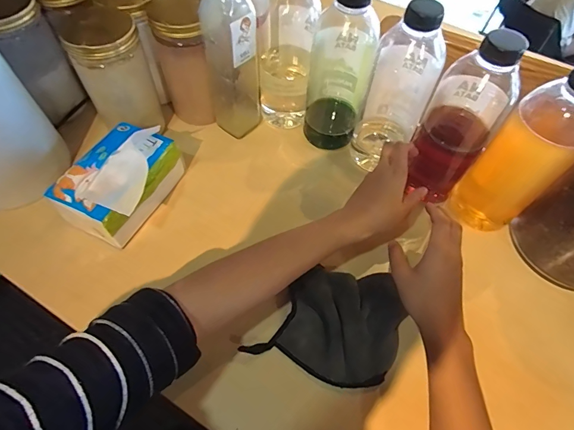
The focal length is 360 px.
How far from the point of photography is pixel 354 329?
406 mm

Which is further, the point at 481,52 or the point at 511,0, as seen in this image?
the point at 511,0

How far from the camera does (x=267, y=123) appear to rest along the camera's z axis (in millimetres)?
595

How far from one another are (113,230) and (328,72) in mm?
371

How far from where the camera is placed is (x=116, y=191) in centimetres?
43.7

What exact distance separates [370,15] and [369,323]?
1.165ft

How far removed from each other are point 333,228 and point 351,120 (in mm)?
223

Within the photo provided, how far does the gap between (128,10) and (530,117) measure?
49.8cm

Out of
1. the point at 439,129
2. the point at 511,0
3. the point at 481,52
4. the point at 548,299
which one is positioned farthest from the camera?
the point at 511,0

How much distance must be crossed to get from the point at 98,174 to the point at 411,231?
0.414m

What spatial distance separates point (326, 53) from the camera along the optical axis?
0.509 metres

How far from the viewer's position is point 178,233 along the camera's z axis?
49.0 centimetres

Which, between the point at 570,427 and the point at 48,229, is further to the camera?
the point at 48,229

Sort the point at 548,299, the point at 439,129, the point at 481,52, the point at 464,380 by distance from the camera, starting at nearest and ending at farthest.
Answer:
the point at 464,380
the point at 481,52
the point at 548,299
the point at 439,129

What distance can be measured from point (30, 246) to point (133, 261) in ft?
0.428

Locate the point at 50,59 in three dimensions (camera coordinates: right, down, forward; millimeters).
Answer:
(-333, -220, 511)

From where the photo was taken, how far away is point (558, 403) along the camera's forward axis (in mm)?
398

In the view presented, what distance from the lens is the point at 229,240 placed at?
0.487m

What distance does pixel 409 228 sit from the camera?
1.653 ft

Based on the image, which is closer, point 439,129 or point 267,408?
point 267,408

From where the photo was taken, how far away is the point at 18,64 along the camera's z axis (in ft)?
1.591

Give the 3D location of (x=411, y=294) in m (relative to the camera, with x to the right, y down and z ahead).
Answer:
(0.129, 0.083, 0.373)

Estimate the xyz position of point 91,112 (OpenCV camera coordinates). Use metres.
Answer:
(-0.319, -0.167, 0.590)
